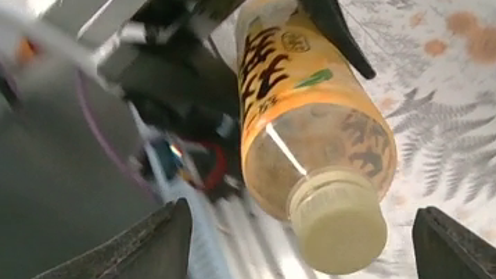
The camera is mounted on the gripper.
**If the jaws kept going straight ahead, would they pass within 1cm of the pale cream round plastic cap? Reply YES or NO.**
NO

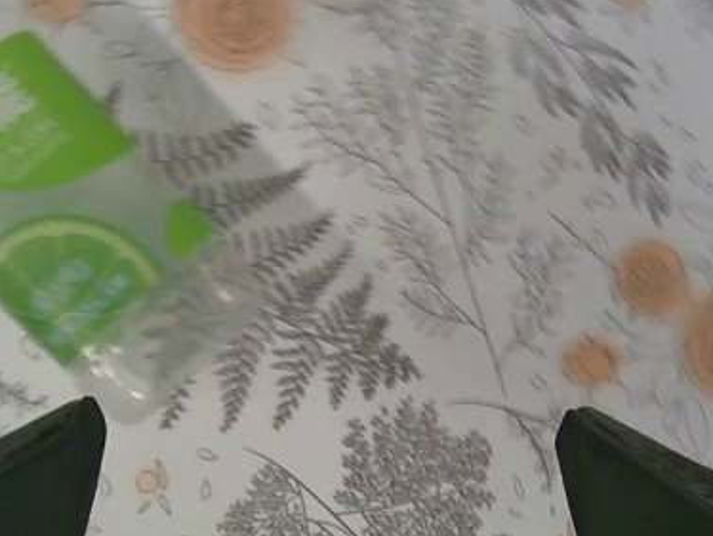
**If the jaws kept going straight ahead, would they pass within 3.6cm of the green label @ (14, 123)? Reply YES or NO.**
NO

